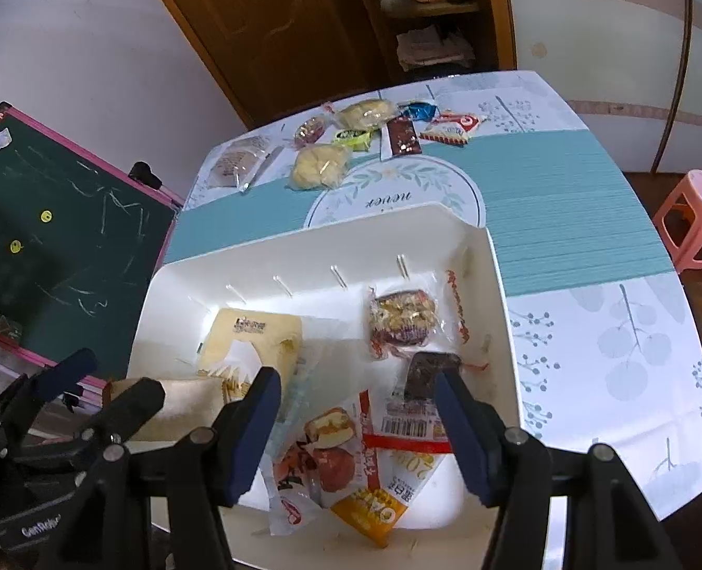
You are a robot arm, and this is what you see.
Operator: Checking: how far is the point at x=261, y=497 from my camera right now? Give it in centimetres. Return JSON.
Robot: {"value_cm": 22.1}
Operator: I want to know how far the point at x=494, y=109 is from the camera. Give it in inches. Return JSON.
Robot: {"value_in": 14.4}
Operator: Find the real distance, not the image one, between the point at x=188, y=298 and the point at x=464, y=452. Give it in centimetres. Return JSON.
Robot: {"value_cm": 31.7}
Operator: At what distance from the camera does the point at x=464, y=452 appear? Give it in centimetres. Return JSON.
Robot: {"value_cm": 7.9}
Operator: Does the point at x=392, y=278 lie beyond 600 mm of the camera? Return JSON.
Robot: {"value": false}
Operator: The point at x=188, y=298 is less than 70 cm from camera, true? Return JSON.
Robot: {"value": true}
